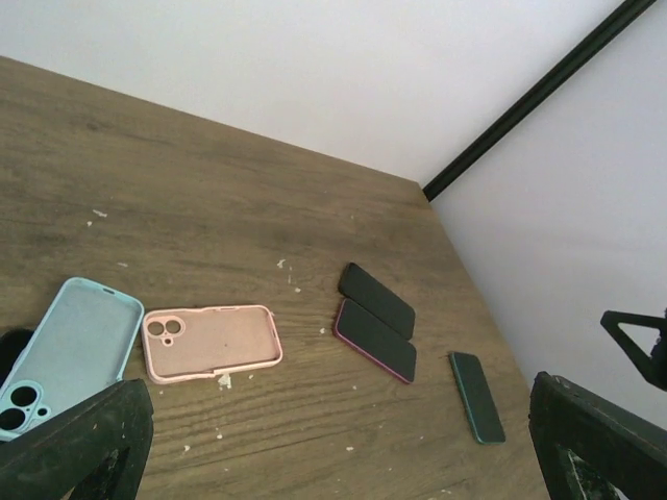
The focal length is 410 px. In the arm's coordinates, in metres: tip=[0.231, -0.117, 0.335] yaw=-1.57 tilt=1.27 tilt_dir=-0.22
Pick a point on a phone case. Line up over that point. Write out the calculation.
Phone case: pixel (204, 343)
Going straight down, the gripper lands: below the picture
Error right in the picture ≈ 0.046 m
Error up in the picture ≈ 0.197 m
Picture right, in the arm's axes = (cos(yaw), sin(yaw)) = (cos(-1.57), sin(-1.57)) = (0.001, -1.000)
Picture up, in the arm's axes = (-sin(yaw), cos(yaw)) = (1.000, 0.001)
Move = error right * picture right + error up * picture up = 0.046 * (0.001, -1.000) + 0.197 * (1.000, 0.001) = (0.197, -0.046) m
Goal = tip + move = (0.231, -0.117) + (0.197, -0.046) = (0.428, -0.163) m
Distance to move = sqrt(0.197^2 + (-0.046)^2) = 0.202 m
Lined up already (within 0.02 m)? 0.202 >= 0.02, so no
